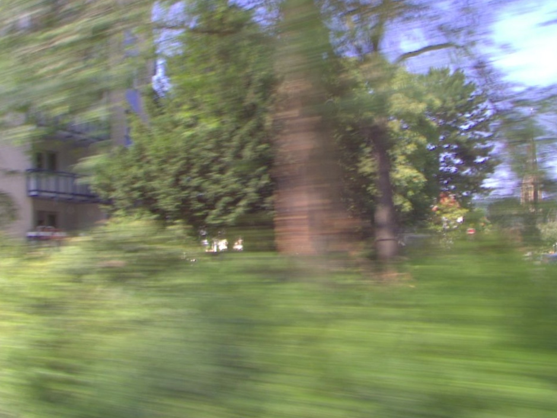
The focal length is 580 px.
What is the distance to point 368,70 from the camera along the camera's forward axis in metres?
2.12

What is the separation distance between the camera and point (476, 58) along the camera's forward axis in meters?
1.62

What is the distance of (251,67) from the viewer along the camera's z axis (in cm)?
213

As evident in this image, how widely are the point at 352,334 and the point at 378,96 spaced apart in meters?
1.45

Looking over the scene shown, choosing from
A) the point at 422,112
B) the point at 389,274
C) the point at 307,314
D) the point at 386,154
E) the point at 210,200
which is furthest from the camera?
the point at 210,200

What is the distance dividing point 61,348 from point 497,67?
2942mm

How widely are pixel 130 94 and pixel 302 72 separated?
4.15 ft

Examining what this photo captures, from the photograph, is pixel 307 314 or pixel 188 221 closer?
pixel 307 314

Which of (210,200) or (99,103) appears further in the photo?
(210,200)

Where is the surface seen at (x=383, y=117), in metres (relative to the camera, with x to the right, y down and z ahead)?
(0.37, -0.31, 2.07)

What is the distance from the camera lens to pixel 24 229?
82.2ft

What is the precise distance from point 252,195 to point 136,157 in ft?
16.1

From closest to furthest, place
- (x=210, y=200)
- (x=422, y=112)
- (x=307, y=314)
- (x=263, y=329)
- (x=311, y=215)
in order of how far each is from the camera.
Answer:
(x=422, y=112) → (x=263, y=329) → (x=307, y=314) → (x=311, y=215) → (x=210, y=200)

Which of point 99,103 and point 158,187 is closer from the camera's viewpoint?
point 99,103

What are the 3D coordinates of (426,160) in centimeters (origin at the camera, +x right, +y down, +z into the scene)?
(77, -24, 306)

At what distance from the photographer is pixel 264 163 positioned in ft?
73.4

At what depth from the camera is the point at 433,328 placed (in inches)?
108

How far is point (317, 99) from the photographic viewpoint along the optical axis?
2276 millimetres

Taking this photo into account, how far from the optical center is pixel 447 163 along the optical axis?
2.47 m

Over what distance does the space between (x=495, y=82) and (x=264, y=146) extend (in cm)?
2049

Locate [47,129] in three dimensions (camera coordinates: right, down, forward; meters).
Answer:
(-5.97, -1.96, 15.31)

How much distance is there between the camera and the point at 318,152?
177 inches

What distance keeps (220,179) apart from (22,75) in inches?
771
